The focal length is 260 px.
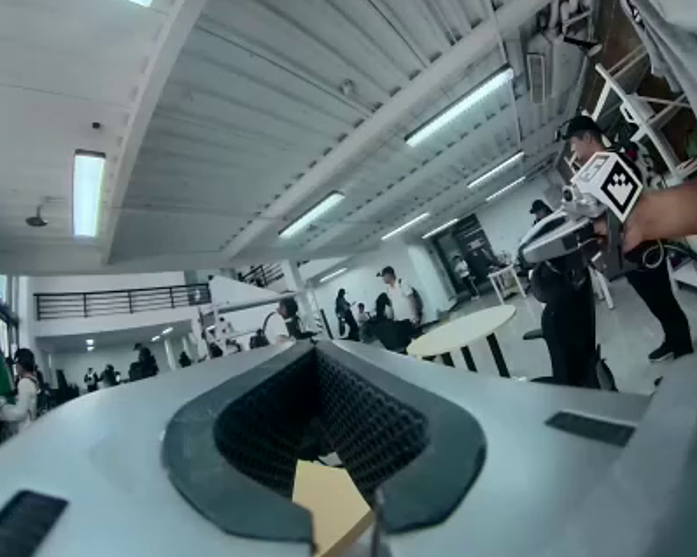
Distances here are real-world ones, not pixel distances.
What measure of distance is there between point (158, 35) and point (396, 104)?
2.05 meters

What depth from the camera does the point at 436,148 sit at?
3.49m

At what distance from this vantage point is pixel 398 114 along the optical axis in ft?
7.16

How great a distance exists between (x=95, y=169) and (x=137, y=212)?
137.4 cm

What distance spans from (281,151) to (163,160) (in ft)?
3.66

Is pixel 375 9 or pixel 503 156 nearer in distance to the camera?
pixel 375 9

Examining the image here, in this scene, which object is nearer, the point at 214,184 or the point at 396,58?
the point at 396,58

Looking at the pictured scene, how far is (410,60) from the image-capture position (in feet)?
5.69

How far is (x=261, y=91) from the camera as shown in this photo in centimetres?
154.2

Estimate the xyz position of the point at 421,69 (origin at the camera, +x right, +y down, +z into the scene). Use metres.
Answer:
(0.717, -1.805, 1.872)

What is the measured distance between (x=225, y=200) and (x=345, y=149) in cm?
153.9

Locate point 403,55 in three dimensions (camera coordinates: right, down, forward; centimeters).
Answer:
(51.4, -176.0, 165.8)

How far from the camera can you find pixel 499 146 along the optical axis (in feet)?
13.64

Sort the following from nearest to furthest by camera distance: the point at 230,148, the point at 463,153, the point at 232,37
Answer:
the point at 232,37, the point at 230,148, the point at 463,153

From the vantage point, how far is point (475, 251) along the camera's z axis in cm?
524.8

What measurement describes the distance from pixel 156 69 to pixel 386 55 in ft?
5.48

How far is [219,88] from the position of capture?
1.36 metres

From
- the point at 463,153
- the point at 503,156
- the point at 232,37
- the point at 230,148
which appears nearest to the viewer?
the point at 232,37

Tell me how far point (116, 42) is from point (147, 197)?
1.68 meters

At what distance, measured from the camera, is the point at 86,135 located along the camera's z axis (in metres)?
1.14

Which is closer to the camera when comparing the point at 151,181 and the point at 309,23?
the point at 309,23

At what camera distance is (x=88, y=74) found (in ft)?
2.56

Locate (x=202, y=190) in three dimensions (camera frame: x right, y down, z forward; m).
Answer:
(-1.546, -0.889, 2.421)
